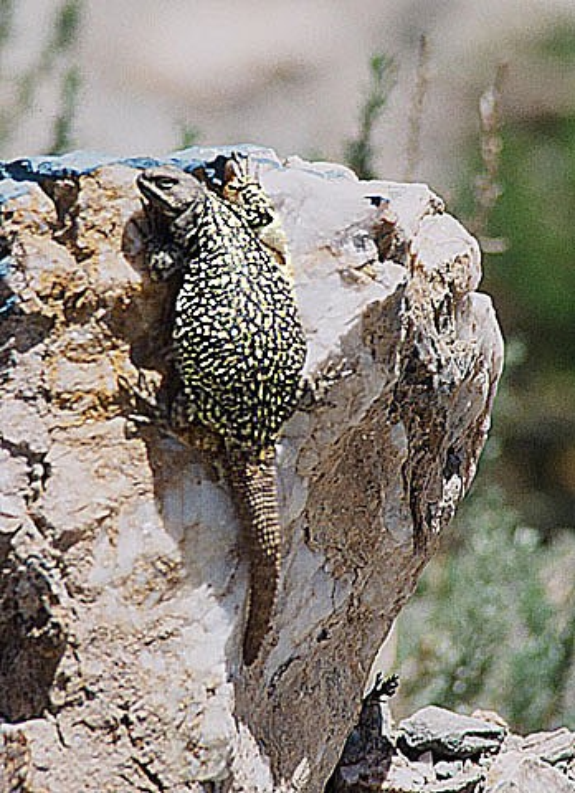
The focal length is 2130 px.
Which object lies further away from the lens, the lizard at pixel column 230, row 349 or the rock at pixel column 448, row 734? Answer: the rock
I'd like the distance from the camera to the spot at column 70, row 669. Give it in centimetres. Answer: 134.3 centimetres
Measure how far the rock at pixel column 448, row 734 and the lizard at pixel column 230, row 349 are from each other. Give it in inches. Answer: 17.9 inches
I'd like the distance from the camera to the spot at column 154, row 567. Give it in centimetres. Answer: 135.5 centimetres
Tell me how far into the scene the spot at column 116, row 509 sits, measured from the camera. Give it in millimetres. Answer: 1352 millimetres
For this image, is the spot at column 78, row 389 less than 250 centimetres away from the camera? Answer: yes
